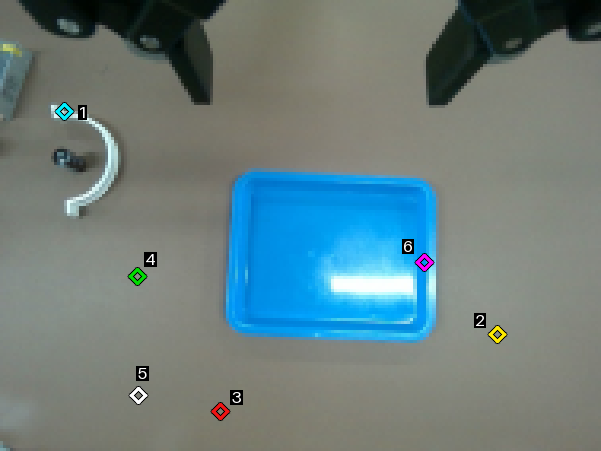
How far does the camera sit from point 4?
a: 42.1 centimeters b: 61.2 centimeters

b

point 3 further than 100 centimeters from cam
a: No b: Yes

a

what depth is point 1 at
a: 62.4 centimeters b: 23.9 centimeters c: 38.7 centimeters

a

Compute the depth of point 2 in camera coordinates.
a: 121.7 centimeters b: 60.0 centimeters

b

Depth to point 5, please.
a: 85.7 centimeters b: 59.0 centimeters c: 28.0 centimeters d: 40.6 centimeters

b

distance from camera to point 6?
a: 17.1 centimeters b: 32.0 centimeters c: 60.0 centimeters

c

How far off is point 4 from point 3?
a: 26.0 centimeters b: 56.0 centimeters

a

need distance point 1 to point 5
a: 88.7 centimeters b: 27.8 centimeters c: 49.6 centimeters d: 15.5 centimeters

c

